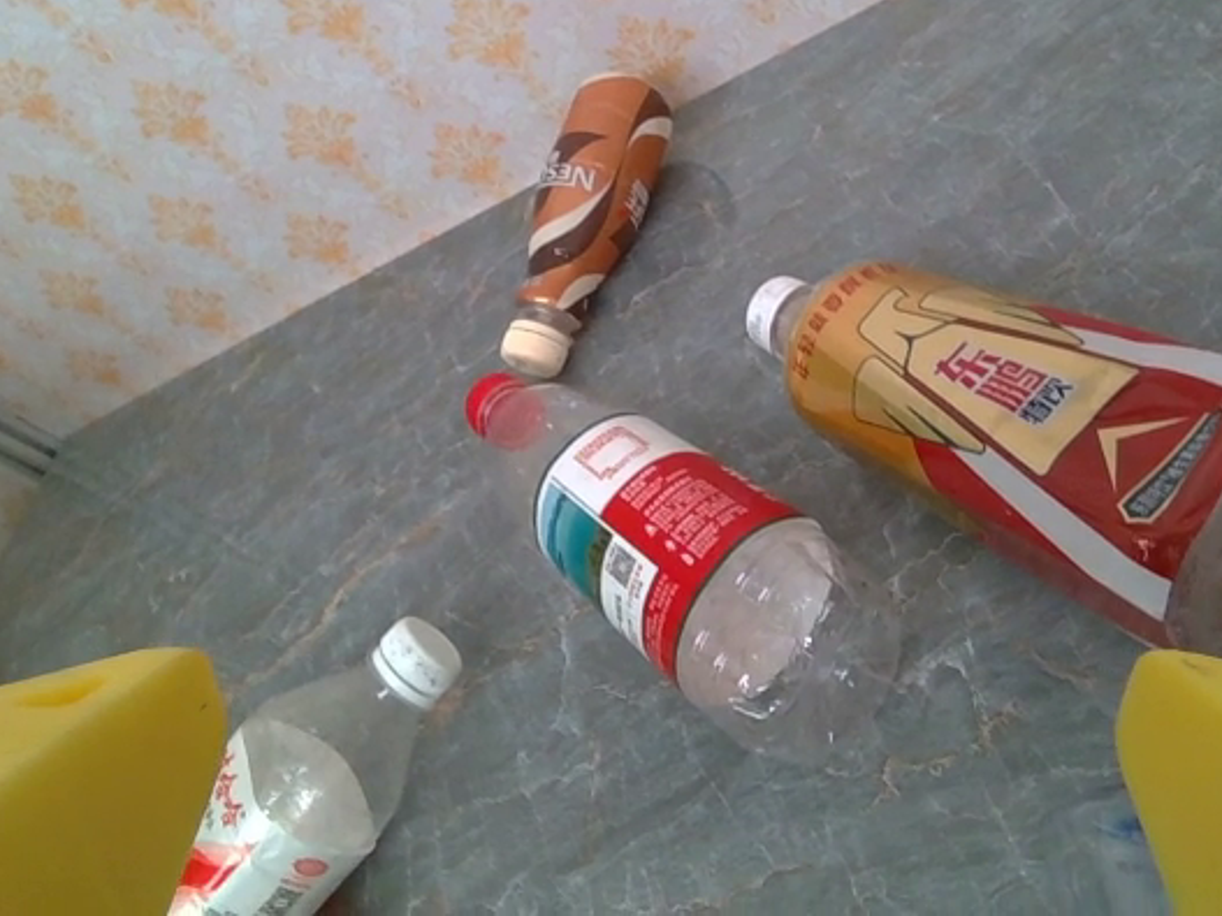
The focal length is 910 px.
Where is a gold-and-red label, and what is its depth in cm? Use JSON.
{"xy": [1030, 441], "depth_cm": 22.9}
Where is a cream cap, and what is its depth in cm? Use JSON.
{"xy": [534, 349], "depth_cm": 44.3}
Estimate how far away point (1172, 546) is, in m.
0.199
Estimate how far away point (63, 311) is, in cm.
72.2
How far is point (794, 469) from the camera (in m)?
0.346
